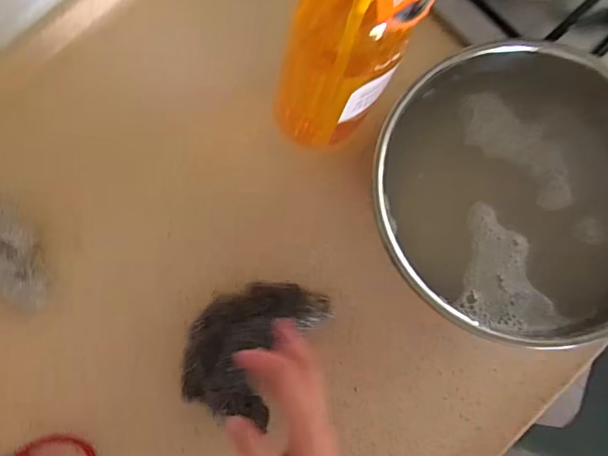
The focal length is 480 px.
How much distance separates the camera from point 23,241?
41.1cm

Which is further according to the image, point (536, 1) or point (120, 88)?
point (536, 1)

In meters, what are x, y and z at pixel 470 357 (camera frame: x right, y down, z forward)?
(0.150, 0.120, 0.470)

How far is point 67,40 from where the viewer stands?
0.462m

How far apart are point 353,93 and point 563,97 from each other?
239 mm

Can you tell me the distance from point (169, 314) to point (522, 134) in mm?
355

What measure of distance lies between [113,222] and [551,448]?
3.930 ft

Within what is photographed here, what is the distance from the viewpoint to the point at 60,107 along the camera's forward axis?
1.535 ft

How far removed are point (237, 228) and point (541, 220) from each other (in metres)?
0.270

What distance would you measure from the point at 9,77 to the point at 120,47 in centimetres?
11.3

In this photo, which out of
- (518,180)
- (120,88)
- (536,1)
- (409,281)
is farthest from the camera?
(536,1)

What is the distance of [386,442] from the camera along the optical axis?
453mm

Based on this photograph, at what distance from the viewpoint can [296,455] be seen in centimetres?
31.6

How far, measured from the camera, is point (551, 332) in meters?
0.416

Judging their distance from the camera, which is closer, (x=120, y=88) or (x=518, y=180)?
(x=518, y=180)

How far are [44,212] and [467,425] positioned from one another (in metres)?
0.447

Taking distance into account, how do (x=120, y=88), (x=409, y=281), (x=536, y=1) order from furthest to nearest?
(x=536, y=1) → (x=120, y=88) → (x=409, y=281)

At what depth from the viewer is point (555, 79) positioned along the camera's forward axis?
48.6 centimetres

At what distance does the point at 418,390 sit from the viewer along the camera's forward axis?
463 mm

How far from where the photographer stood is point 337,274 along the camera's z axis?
0.469 metres

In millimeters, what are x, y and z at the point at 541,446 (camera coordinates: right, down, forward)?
(560, 527, 1241)

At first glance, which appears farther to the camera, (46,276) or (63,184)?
(63,184)

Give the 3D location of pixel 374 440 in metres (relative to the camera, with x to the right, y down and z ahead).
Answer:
(0.062, 0.194, 0.452)
